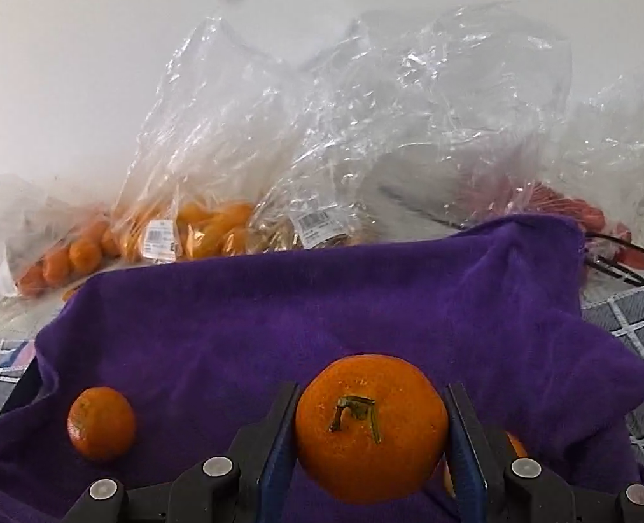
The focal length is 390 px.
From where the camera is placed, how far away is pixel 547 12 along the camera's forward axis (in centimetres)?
29.9

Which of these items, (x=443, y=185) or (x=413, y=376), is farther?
(x=443, y=185)

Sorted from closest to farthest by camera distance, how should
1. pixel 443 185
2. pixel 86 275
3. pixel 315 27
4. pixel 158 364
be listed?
pixel 158 364 → pixel 443 185 → pixel 315 27 → pixel 86 275

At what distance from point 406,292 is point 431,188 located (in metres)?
0.082

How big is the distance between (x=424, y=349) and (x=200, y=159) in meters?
0.264

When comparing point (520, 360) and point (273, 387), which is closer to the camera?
point (520, 360)

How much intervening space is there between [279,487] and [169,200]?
33.1 centimetres

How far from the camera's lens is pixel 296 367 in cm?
21.8

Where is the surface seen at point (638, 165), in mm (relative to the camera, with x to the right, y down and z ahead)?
(294, -100, 275)

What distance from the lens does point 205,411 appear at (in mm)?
201

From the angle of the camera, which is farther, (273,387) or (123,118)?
(123,118)

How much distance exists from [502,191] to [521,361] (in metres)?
0.136

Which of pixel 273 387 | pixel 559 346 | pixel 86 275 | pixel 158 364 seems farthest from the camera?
pixel 86 275

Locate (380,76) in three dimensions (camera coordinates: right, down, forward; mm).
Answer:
(35, -122, 236)

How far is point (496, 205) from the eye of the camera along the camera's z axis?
272 millimetres

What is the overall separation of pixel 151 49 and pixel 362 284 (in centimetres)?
35.2

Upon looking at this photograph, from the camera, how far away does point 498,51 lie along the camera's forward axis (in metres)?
0.191

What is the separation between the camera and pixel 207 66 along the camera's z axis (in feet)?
0.986

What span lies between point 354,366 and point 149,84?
42.0cm

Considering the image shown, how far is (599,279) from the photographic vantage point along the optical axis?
0.765 ft

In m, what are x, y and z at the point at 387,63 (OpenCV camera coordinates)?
(0.038, -0.125, 0.222)

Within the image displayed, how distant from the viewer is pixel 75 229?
38.1 cm

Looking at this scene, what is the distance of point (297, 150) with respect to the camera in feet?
1.072
